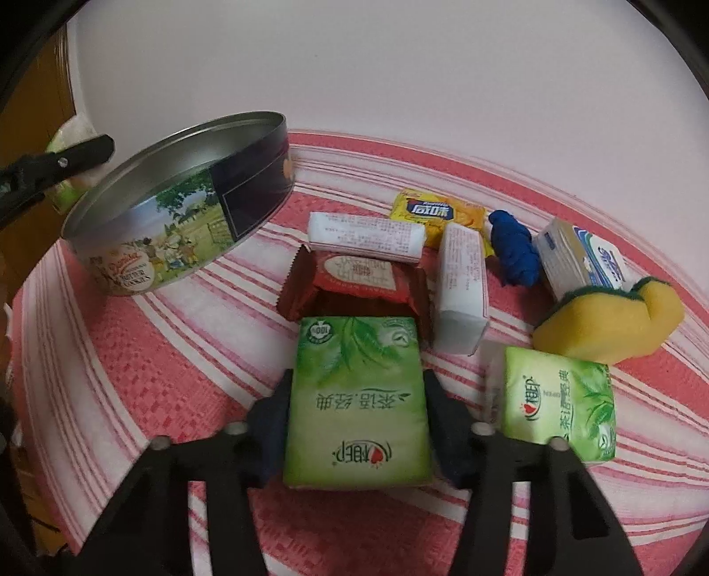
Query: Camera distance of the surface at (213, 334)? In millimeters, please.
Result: 160 mm.
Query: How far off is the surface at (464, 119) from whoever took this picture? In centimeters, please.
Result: 30.9 cm.
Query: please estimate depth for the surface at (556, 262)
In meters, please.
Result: 0.136 m.
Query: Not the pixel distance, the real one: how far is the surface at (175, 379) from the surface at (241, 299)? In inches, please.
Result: 2.8 in.
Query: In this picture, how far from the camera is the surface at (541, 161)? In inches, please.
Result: 11.4 in.
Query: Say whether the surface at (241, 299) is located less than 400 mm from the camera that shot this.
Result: Yes.
